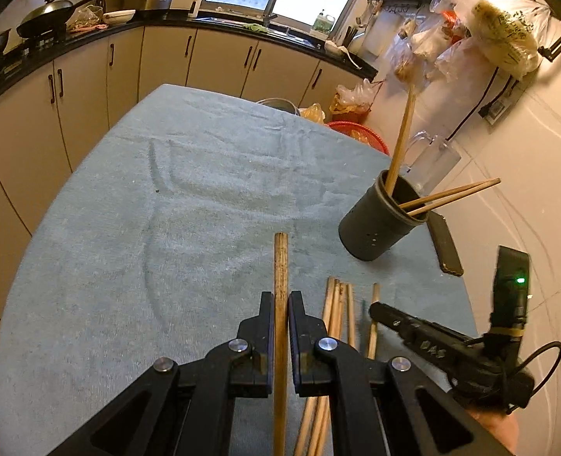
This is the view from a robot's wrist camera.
(1) Find the depth of the single wooden chopstick seen at (280,266).
a) 4cm b) 9cm c) 6cm d) 13cm
Solution: d) 13cm
(2) Any idea how far the single wooden chopstick seen at (280,266) is from the dark round holder seen at (375,223)?
a) 12cm b) 17cm c) 5cm d) 8cm
Solution: b) 17cm
(3) distance camera point (112,233)
a) 20cm b) 9cm
Solution: a) 20cm
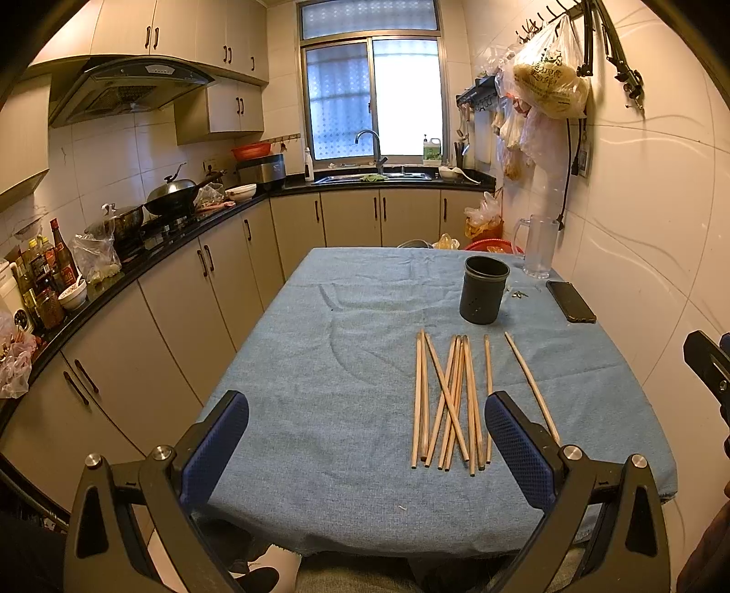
(4) Find the depth of the kitchen counter seen at (139,260).
a) 77cm b) 152cm
Solution: a) 77cm
(5) Any idea how far point (600,268) is from the kitchen counter seen at (139,260)?
a) 149cm b) 221cm
Solution: a) 149cm
(6) distance camera the blue tablecloth seen at (320,365)
a) 41cm b) 11cm c) 26cm d) 17cm
Solution: a) 41cm
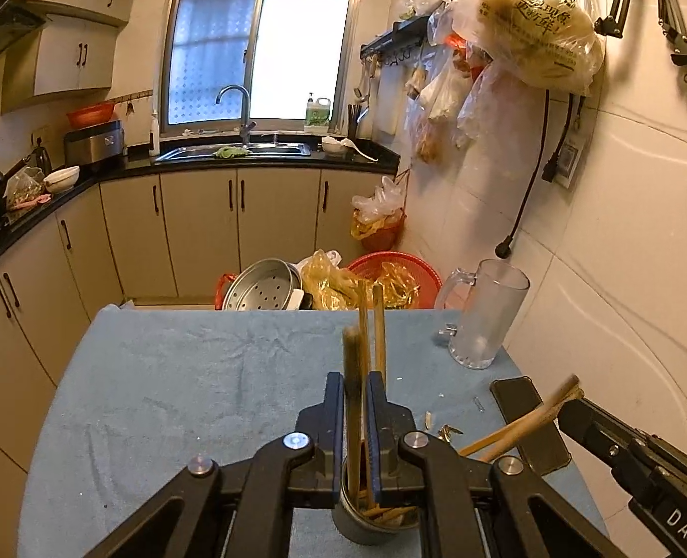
(7) Find the depth of the blue cloth-covered table seen at (176,409).
a) 30cm b) 6cm c) 14cm d) 3cm
Solution: a) 30cm
(8) Any idea how far the upright chopstick seen at (352,354) is from the dark utensil holder seen at (357,525)?
a) 17cm b) 59cm c) 31cm
Solution: a) 17cm
(9) distance camera the upright chopstick seen at (352,354)
a) 11cm b) 83cm c) 22cm d) 43cm
Solution: a) 11cm
